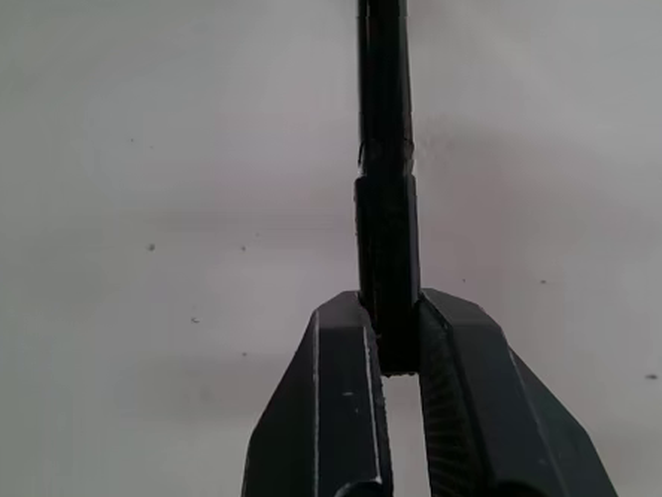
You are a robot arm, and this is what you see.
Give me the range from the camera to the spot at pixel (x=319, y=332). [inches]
3.2

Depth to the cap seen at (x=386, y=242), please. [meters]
0.098

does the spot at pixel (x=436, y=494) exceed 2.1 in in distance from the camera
Yes.

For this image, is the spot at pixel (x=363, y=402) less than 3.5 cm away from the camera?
No.

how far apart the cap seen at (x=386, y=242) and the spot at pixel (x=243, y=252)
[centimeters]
6.7

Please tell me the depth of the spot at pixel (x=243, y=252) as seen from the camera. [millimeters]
157

